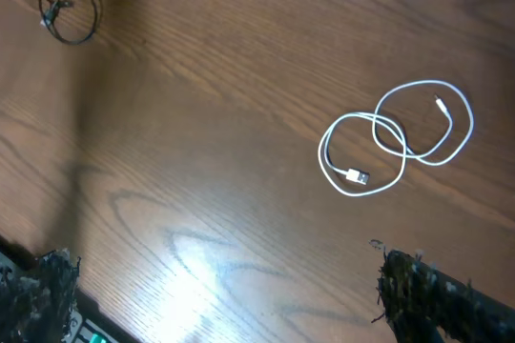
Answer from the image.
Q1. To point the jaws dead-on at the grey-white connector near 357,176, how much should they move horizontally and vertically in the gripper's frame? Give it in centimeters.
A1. right 17.9 cm / down 10.5 cm

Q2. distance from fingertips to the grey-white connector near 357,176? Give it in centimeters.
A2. 35.9 cm

